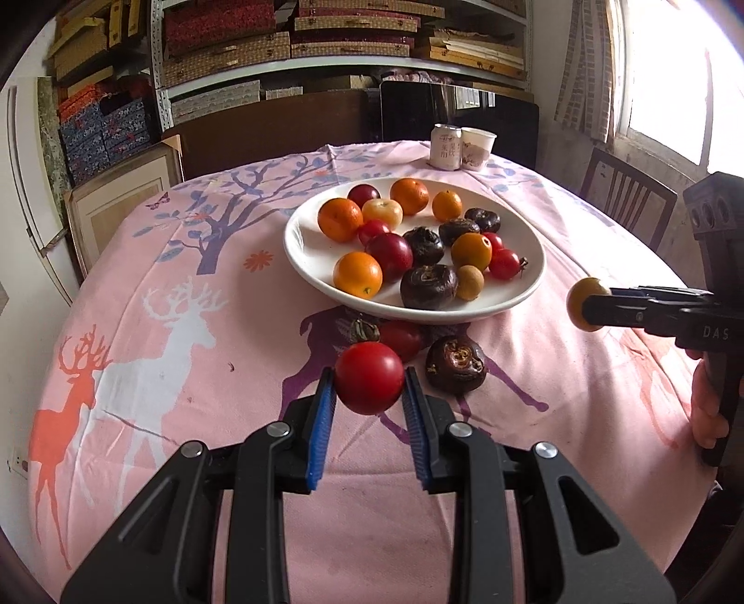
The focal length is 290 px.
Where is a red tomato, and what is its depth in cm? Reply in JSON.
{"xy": [369, 384], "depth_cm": 10.5}
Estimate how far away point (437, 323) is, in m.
0.189
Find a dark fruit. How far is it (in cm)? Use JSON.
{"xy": [455, 365], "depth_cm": 16.9}
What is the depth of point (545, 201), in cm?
40.1
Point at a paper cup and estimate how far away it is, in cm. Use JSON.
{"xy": [477, 147], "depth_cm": 47.8}
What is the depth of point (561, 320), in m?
0.218
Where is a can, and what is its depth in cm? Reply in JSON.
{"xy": [446, 147], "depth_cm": 48.0}
